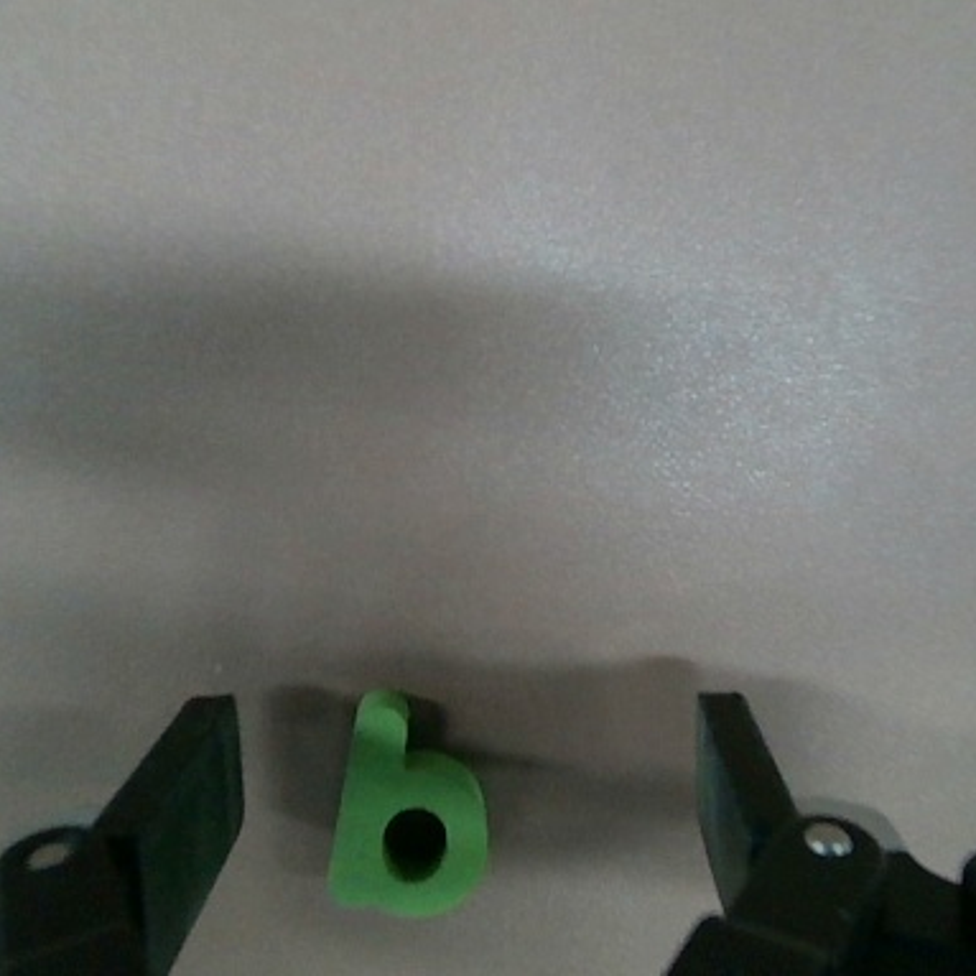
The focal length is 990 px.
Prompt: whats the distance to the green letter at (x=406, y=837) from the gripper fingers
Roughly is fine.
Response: 19mm.

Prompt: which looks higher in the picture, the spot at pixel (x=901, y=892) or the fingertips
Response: The fingertips.

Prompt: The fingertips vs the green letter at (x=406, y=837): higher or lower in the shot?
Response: Higher.

